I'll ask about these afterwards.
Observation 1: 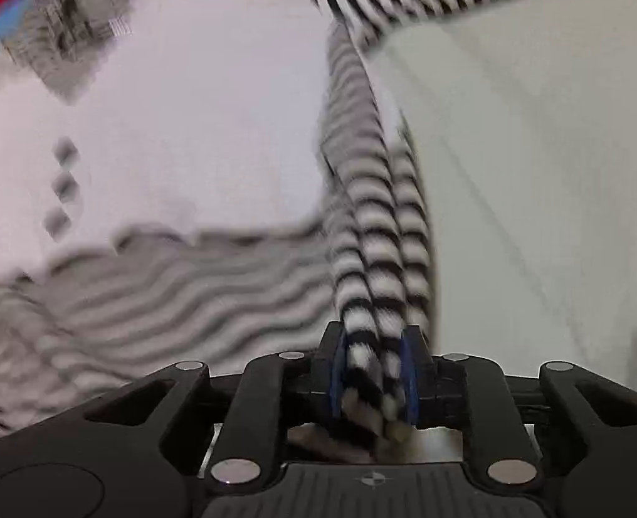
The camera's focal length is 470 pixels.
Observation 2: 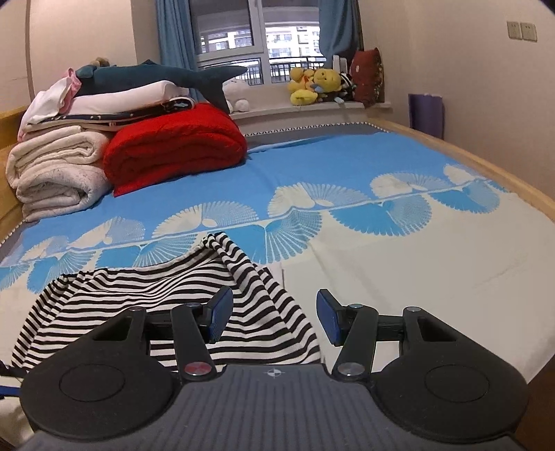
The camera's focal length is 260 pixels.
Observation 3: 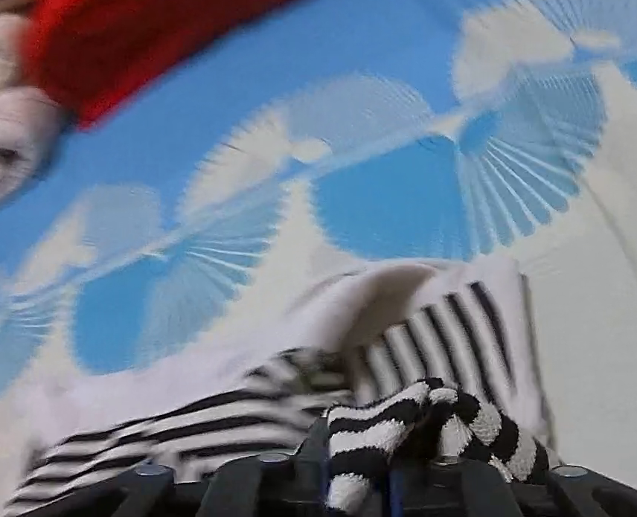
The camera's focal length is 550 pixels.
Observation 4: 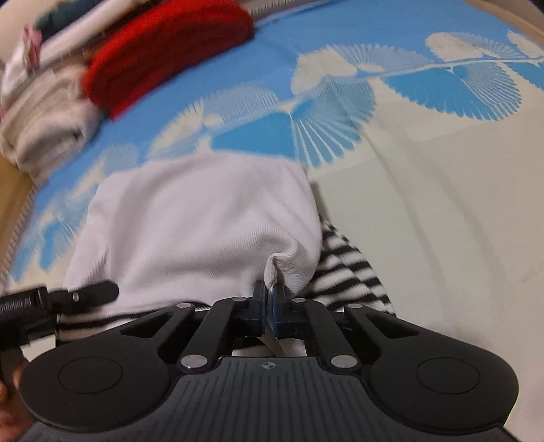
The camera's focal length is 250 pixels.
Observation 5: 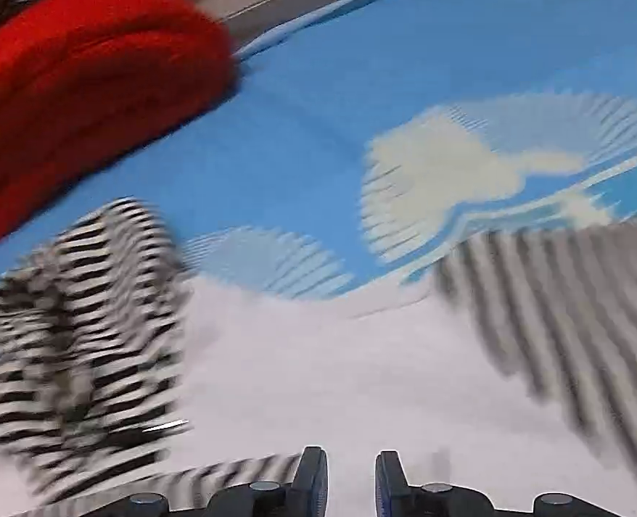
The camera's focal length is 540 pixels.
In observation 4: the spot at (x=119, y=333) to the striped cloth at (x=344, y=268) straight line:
14.1 cm
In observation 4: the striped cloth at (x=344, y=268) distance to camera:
16.7 cm
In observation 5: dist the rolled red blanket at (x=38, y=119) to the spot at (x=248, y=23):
48.5 cm
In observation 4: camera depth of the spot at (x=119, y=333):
6.3 cm
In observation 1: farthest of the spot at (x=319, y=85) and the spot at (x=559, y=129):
the spot at (x=319, y=85)
